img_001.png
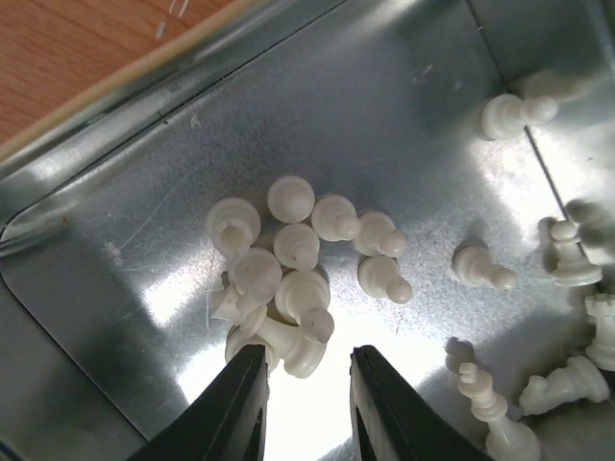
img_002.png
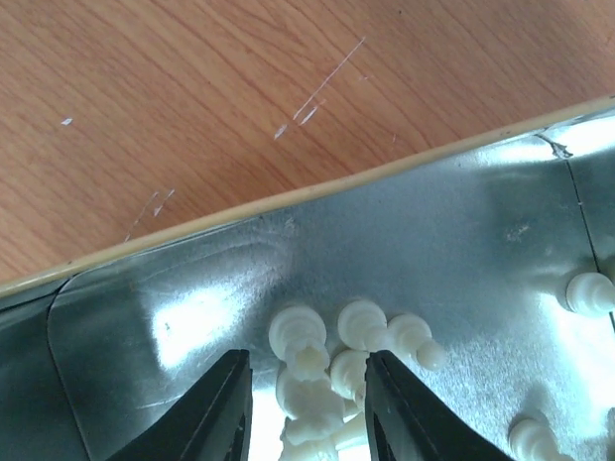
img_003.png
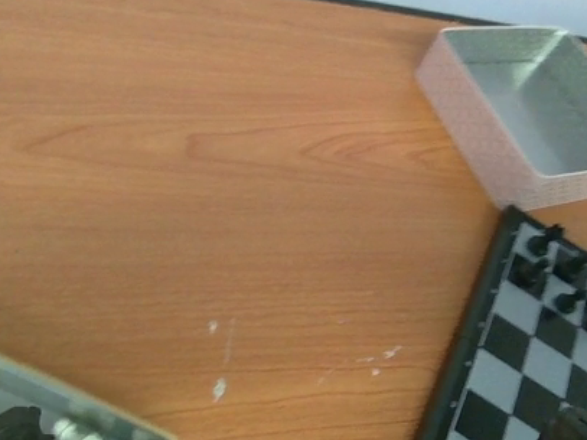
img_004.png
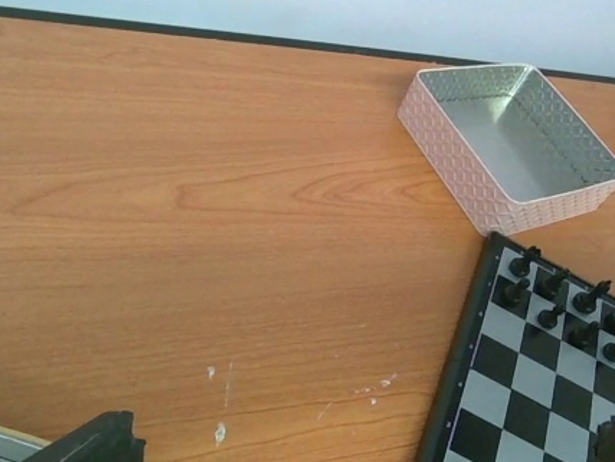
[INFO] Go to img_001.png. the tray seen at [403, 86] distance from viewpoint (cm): 13
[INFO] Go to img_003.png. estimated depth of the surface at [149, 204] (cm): 38
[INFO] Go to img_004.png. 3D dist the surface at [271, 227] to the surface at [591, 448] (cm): 28
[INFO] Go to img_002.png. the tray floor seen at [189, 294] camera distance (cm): 12
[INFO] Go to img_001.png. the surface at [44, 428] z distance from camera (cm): 10
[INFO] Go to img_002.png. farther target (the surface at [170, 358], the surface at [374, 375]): surface at [170, 358]
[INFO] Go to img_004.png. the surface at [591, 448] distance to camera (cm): 36
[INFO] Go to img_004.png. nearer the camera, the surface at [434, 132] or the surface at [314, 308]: surface at [314, 308]
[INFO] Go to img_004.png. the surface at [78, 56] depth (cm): 50
